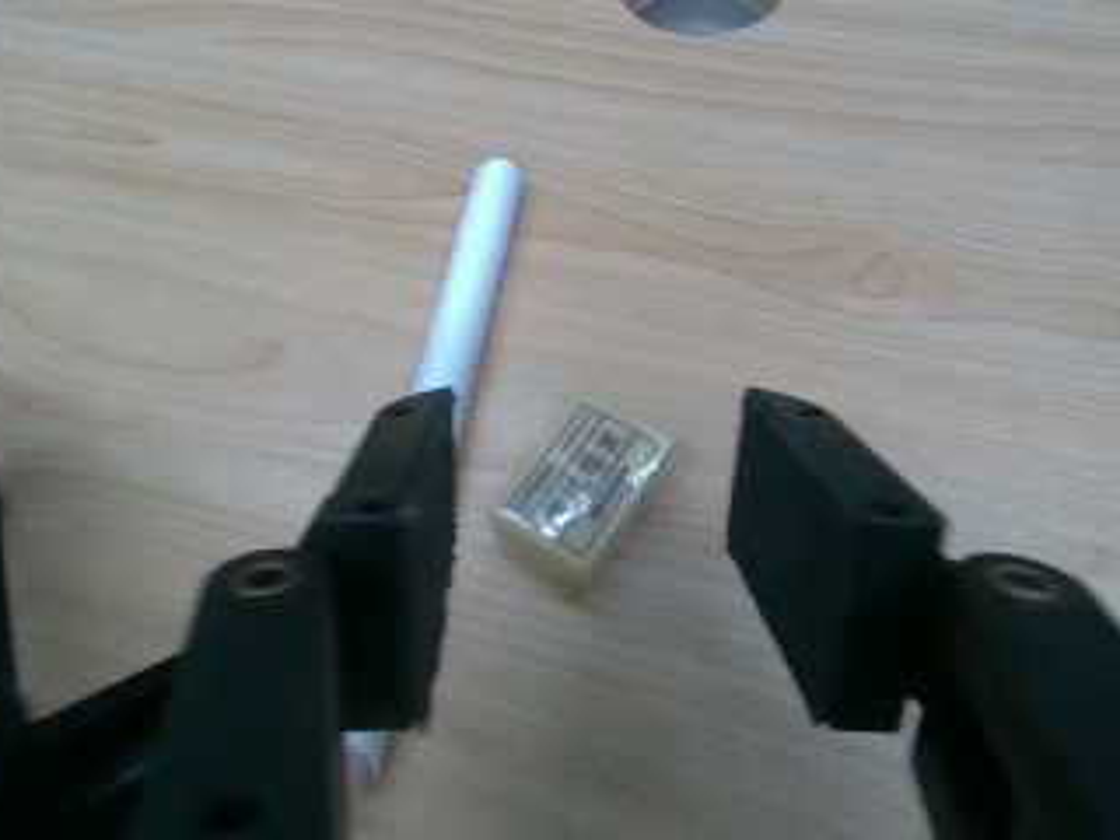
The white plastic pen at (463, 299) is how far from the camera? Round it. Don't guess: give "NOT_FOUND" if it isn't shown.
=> ~17 cm
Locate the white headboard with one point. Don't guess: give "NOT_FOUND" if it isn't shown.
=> NOT_FOUND
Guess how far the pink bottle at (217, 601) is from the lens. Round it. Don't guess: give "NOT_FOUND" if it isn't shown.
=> NOT_FOUND
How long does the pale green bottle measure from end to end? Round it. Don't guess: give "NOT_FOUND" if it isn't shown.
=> NOT_FOUND
